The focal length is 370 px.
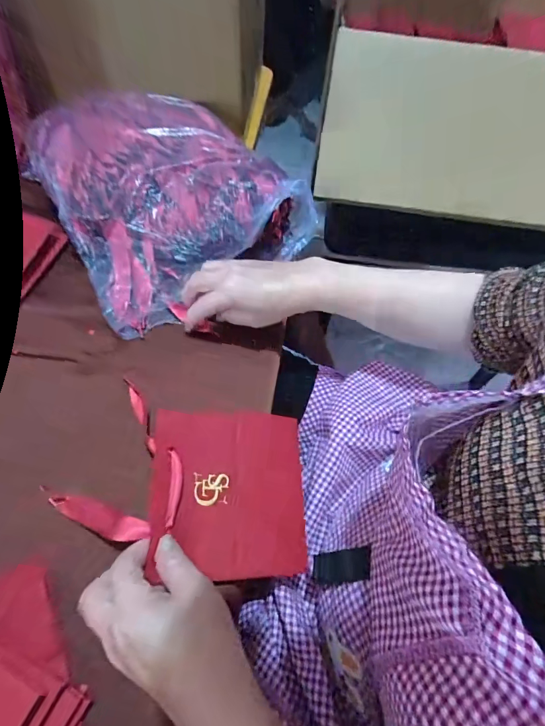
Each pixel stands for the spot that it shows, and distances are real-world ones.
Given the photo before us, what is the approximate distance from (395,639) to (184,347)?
329mm

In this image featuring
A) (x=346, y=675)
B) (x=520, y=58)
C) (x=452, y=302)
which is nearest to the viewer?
(x=346, y=675)

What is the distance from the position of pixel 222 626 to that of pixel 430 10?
1.136 metres

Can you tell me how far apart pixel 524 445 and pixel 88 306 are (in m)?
0.427

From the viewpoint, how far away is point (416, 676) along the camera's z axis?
8.01 inches

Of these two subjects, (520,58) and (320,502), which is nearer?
(320,502)

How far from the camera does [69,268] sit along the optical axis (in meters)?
0.452

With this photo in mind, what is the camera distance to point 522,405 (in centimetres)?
22.3

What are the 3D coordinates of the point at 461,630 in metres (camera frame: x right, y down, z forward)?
(0.092, 0.130, 0.181)

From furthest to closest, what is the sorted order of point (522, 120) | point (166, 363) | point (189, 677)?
point (522, 120), point (166, 363), point (189, 677)

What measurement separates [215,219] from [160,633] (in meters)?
0.365

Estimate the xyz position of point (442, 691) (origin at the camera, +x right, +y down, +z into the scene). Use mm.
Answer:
(84, 162, 185)

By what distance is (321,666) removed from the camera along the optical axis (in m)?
0.310

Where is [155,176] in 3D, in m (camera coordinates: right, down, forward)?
(-0.131, -0.208, 0.417)

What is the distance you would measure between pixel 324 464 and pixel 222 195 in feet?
1.039

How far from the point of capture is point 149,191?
414 millimetres

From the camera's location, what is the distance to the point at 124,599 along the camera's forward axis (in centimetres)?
23.4

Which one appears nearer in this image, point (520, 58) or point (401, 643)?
point (401, 643)

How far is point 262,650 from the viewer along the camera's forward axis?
32.6 centimetres

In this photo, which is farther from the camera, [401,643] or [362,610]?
[362,610]

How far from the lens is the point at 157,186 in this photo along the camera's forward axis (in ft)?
1.367

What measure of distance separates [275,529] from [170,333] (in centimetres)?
23.8

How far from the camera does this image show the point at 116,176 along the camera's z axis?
0.416m
